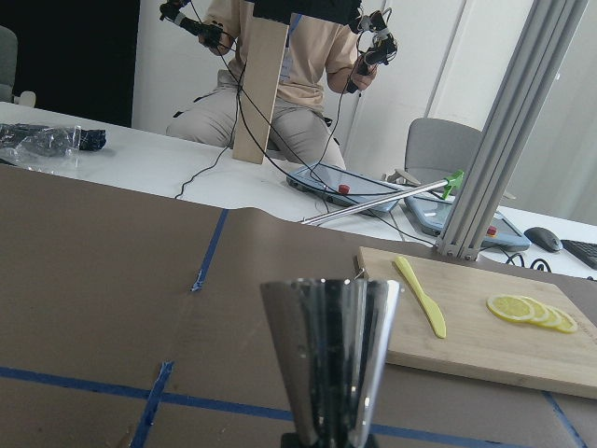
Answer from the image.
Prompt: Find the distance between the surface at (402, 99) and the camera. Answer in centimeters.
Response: about 251.8 cm

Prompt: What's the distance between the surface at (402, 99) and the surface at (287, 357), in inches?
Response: about 101.7 in

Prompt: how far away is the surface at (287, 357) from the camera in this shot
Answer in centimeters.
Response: about 12.9 cm

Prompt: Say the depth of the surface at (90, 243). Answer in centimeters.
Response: about 54.1 cm

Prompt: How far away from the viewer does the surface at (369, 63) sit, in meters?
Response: about 1.264 m

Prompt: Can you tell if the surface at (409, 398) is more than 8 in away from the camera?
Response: yes

